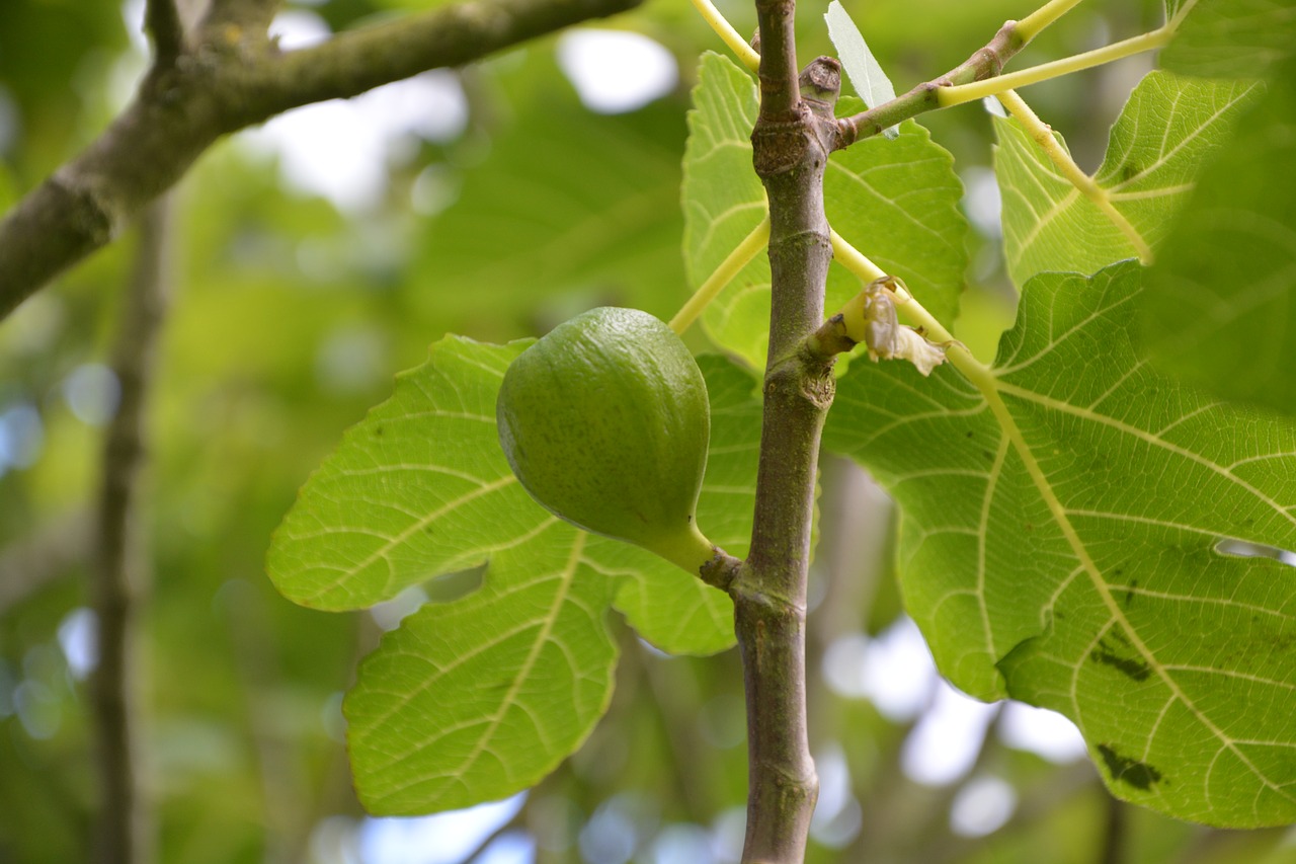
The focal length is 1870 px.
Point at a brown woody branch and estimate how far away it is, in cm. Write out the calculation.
Location: (926, 90)
Opposite edges: (833, 146), (1022, 40)
Apparent span = sqrt((1022 - 833)**2 + (146 - 40)**2) = 217 px
True span ~ 4.0 cm
Distance from the camera = focal length * true span / apparent span = 1870 * 4.0 / 217 = 34.5 cm
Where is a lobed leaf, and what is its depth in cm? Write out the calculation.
Location: (529, 599)
Opposite edges: (350, 719), (731, 365)
Apparent span = sqrt((731 - 350)**2 + (719 - 365)**2) = 520 px
True span ~ 11.5 cm
Distance from the camera = focal length * true span / apparent span = 1870 * 11.5 / 520 = 41.4 cm
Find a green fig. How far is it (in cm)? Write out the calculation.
Location: (612, 429)
Opposite edges: (558, 326), (693, 572)
Apparent span = sqrt((693 - 558)**2 + (572 - 326)**2) = 281 px
True span ~ 4.9 cm
Distance from the camera = focal length * true span / apparent span = 1870 * 4.9 / 281 = 32.6 cm
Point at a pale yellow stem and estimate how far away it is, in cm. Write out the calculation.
Location: (1053, 69)
Opposite edges: (939, 100), (1171, 32)
Apparent span = sqrt((1171 - 939)**2 + (100 - 32)**2) = 242 px
True span ~ 4.6 cm
Distance from the camera = focal length * true span / apparent span = 1870 * 4.6 / 242 = 35.5 cm
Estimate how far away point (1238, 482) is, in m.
0.37
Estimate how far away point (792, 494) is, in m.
0.31
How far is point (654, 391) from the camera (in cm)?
32.5
